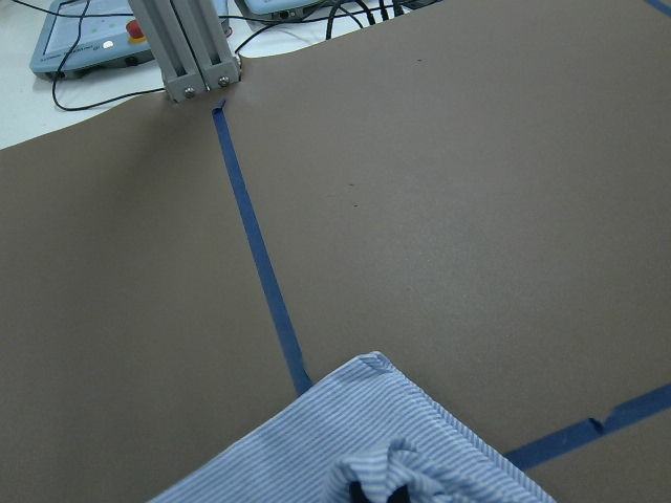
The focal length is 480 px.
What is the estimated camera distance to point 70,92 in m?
0.692

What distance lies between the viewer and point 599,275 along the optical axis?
28.1 cm

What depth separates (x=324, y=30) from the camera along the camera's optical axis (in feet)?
2.252

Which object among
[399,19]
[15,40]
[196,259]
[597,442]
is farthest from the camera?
[15,40]

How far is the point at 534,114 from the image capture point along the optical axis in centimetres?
36.9

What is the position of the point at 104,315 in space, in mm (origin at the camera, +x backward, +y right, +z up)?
(-317, -152, -43)

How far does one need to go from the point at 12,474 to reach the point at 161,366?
9.4cm

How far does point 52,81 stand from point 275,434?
706 millimetres

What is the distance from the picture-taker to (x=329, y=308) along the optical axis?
0.968 feet

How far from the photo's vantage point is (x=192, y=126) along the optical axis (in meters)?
0.424

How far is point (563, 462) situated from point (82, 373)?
0.270 metres

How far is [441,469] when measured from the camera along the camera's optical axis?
0.216 meters

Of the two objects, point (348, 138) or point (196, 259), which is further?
point (348, 138)

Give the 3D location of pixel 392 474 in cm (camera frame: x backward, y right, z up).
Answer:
(-19.9, 2.3, -9.2)

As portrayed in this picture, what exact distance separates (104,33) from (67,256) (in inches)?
20.09

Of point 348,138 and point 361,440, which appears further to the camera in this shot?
point 348,138

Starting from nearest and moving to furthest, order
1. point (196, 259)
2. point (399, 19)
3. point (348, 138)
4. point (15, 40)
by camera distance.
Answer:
point (196, 259) → point (348, 138) → point (399, 19) → point (15, 40)

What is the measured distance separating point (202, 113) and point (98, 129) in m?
0.101

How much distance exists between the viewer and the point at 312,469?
0.235 meters

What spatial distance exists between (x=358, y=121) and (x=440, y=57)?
0.348 feet

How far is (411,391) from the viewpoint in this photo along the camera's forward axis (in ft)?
0.818

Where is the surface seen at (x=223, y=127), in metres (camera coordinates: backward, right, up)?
(-0.416, -0.097, 0.105)
